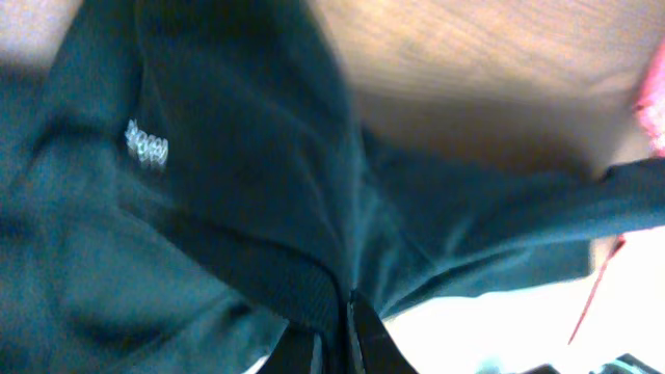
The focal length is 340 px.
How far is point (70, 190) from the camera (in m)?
0.17
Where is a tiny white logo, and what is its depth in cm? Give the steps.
Location: (149, 147)
Edge pixels: (125, 134), (165, 160)
Apparent size = sqrt((165 - 125)**2 + (160 - 134)**2) = 48 px
Physical size ~ 2.4 cm
Distance = focal length * physical size / apparent size = 340 * 2.4 / 48 = 17.0 cm
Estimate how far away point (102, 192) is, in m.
0.18
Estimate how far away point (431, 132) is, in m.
0.27
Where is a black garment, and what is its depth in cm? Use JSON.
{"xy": [114, 311], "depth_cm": 20.3}
